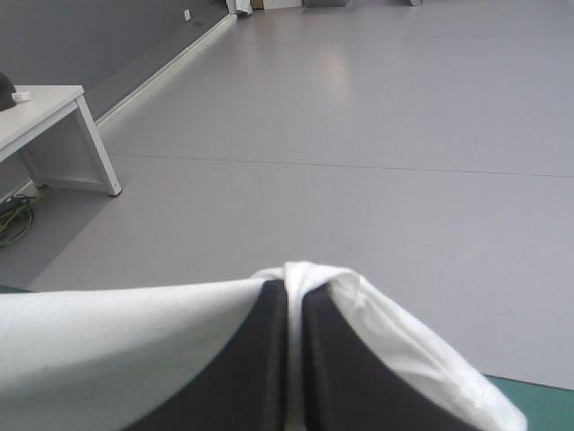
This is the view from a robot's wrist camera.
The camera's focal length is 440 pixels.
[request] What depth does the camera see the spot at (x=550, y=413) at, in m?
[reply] 0.499
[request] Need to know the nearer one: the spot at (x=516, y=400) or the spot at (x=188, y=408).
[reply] spot at (x=188, y=408)
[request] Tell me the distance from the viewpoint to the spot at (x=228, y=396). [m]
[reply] 0.069
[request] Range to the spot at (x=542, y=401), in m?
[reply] 0.510
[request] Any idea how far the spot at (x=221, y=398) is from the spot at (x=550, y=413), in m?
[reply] 0.570
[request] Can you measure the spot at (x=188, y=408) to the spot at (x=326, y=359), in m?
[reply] 0.026
